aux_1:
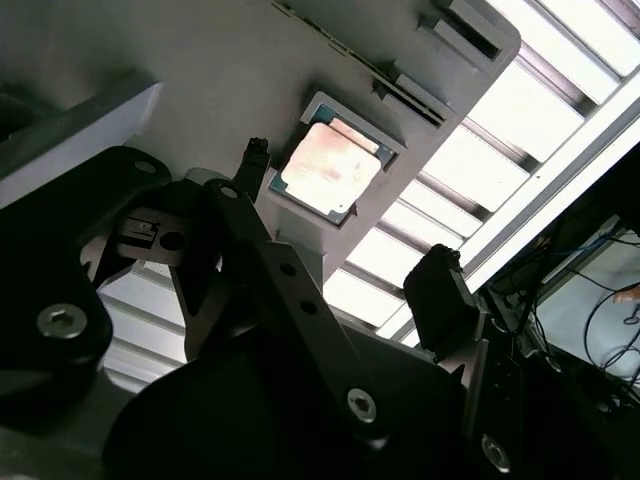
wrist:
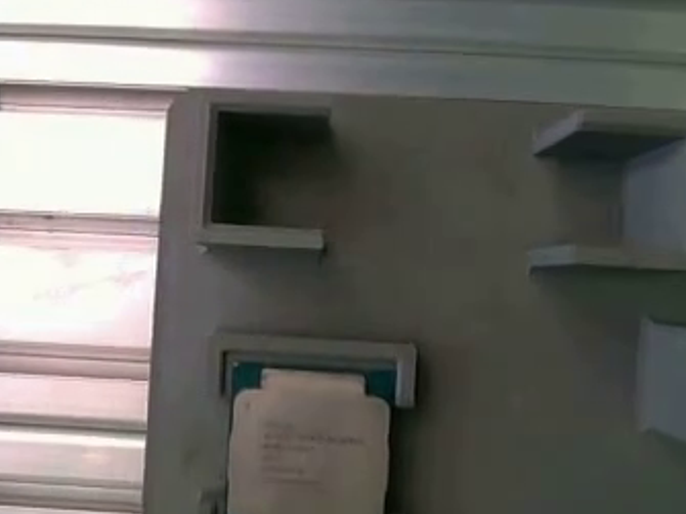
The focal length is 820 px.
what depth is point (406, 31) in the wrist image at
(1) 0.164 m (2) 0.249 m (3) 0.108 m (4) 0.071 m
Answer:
2
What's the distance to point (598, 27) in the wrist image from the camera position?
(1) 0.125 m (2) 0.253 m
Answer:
2
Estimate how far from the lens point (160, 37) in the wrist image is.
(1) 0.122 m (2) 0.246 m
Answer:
2
